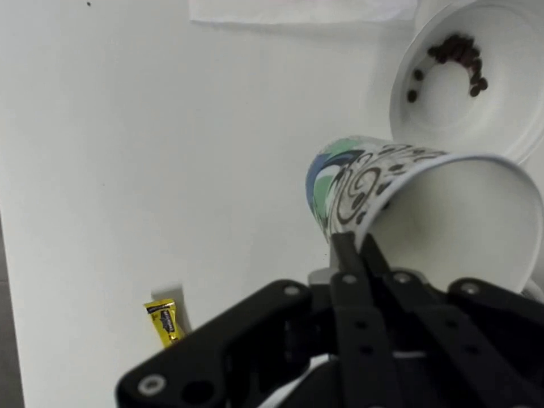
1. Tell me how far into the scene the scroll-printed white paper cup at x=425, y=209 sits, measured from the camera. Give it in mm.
223mm.
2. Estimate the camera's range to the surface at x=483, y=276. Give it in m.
0.196m.
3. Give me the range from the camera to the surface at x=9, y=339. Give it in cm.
140.9cm.
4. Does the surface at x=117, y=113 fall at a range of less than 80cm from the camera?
Yep.
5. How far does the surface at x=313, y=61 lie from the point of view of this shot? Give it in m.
0.344m.
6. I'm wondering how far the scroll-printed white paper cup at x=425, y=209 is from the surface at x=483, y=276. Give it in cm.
4.5cm.
